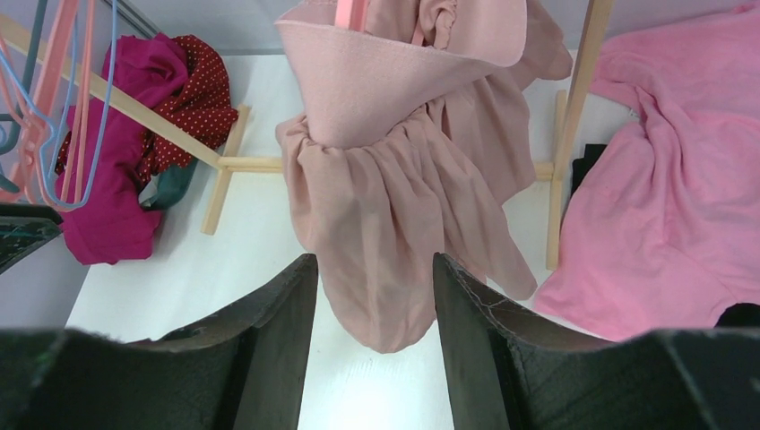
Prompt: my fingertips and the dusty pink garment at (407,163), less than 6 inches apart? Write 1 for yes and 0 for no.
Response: 1

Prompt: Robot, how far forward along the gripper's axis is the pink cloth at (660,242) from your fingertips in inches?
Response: 6.9

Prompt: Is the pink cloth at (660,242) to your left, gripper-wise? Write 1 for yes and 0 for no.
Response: 0

